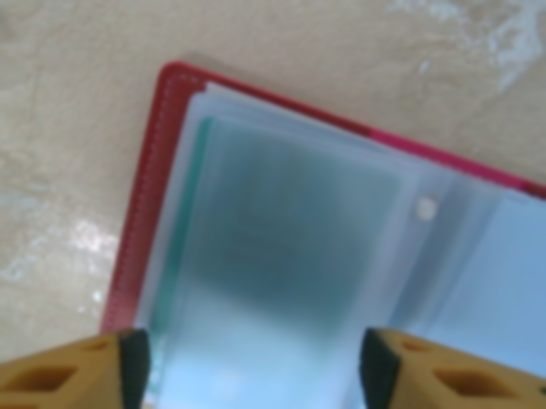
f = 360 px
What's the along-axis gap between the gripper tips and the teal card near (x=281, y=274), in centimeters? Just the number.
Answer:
1
